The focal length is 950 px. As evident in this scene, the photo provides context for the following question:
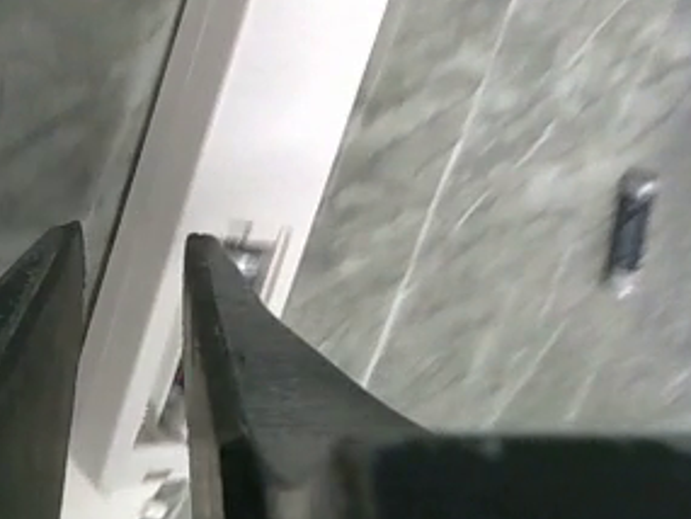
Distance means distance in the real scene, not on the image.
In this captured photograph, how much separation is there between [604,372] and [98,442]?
0.764 ft

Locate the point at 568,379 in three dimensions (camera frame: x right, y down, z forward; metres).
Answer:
(0.076, 0.041, 0.359)

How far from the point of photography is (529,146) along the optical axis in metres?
0.282

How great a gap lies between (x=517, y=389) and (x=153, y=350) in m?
0.178

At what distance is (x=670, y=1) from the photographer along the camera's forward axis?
302mm

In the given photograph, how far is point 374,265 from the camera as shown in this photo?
25.6 cm

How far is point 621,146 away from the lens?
318 millimetres

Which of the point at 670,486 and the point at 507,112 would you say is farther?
the point at 507,112

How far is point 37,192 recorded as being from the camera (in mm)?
175

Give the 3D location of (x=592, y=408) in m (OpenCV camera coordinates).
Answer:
(0.089, 0.054, 0.383)

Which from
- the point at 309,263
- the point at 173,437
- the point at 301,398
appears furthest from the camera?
the point at 309,263

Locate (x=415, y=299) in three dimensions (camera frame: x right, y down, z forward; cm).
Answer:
(1.8, 1.0, 27.5)

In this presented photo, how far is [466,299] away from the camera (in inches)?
11.54

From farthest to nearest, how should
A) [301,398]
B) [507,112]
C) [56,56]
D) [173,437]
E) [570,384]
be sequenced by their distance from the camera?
[570,384]
[507,112]
[173,437]
[56,56]
[301,398]

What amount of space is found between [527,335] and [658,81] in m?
0.091

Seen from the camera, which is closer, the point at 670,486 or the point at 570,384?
the point at 670,486

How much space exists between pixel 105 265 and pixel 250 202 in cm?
3.4

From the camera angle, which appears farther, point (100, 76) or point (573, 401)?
point (573, 401)

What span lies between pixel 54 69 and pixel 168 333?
57 mm

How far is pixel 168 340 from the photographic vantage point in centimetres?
19.0

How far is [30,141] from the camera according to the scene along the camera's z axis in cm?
16.9

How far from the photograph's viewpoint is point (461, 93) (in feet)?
0.825
